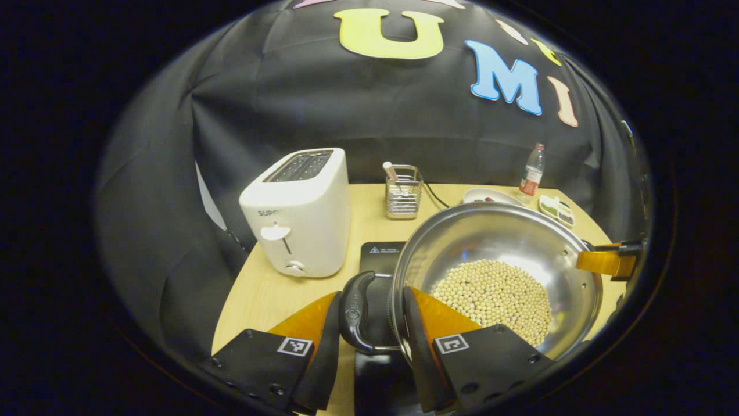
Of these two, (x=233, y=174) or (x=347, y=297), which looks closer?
(x=347, y=297)

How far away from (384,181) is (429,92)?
346 mm

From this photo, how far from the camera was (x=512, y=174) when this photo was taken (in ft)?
1.787

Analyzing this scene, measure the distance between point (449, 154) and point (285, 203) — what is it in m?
0.513

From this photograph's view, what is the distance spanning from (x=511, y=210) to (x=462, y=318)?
0.684ft

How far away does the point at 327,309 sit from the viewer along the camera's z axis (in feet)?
0.352

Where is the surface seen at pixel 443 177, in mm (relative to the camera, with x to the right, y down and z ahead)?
(244, -115, 571)

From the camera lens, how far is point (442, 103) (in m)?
0.434

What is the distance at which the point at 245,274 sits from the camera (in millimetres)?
280

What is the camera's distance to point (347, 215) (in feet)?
1.248

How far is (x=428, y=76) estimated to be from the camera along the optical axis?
0.381m

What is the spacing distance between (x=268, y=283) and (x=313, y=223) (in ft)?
0.584

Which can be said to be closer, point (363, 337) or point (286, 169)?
point (363, 337)

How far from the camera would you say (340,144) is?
49.1 centimetres

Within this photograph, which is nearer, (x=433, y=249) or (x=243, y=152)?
(x=433, y=249)

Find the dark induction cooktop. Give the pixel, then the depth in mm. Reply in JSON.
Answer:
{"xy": [379, 257], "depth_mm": 263}

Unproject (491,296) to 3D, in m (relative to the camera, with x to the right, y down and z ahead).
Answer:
(0.152, 0.123, 0.169)

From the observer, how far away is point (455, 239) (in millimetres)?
218
